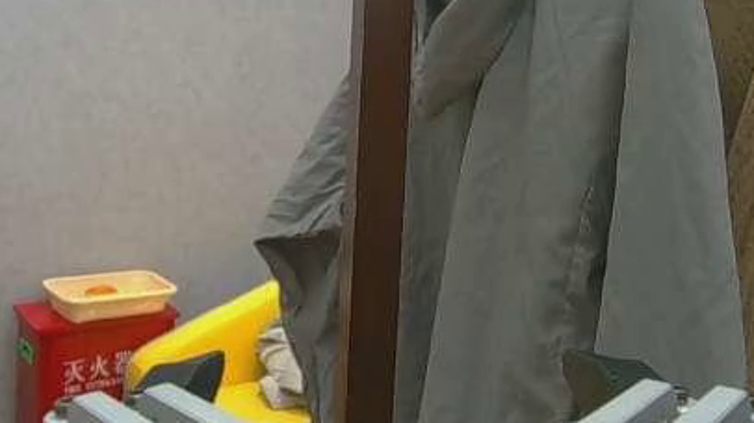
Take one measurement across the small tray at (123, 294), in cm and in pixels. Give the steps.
Actual size ~ 29.5 cm
Endpoints: (49, 302), (175, 289)
Size in the image = sqrt((175 - 49)**2 + (302 - 289)**2) = 127 px
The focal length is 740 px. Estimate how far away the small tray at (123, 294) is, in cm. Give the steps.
Depth = focal length * actual size / size in the image = 740 * 29.5 / 127 = 171.9 cm
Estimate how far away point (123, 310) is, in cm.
177.3
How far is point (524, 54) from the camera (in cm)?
42.2
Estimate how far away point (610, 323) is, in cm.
32.4
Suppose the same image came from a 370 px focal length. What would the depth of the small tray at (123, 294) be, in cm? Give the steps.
Depth = focal length * actual size / size in the image = 370 * 29.5 / 127 = 85.9 cm
